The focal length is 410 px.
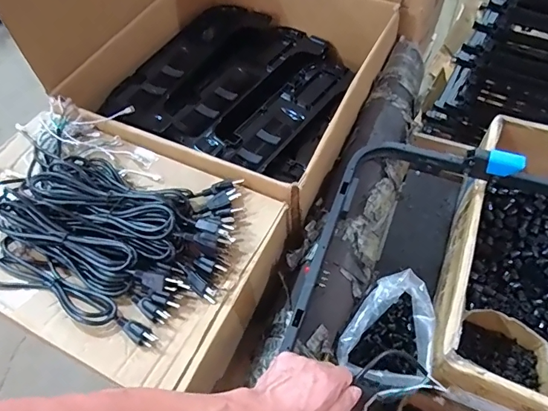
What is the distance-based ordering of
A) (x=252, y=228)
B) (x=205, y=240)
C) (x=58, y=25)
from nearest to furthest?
1. (x=205, y=240)
2. (x=252, y=228)
3. (x=58, y=25)

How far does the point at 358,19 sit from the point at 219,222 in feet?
2.14

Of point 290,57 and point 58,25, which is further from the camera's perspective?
point 290,57

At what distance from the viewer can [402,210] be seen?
0.96 m

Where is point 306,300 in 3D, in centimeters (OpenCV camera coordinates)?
(4.8, 14.1, 60.9)

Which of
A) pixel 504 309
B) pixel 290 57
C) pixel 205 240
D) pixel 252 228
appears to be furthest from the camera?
pixel 290 57

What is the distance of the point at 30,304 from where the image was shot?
599 millimetres

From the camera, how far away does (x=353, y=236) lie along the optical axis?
690 mm

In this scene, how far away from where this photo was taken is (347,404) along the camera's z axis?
508 mm

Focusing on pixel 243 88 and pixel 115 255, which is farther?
pixel 243 88

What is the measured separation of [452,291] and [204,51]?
78.4 cm

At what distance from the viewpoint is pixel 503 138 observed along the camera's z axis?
2.758 ft

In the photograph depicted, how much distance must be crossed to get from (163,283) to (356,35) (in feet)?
2.50

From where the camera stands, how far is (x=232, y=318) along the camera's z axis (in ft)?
1.96

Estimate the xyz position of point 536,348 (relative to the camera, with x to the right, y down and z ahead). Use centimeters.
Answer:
(44.4, 24.2, 69.6)

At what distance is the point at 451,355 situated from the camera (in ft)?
1.92

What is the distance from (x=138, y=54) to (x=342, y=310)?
2.436 ft

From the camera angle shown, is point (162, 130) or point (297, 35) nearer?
point (162, 130)

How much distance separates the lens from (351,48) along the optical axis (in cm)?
102.8

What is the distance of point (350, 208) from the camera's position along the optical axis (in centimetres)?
71.4

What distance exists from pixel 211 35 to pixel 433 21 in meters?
0.66

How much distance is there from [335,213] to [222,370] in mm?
308

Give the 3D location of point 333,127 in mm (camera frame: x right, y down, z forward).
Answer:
(105, -138, 728)
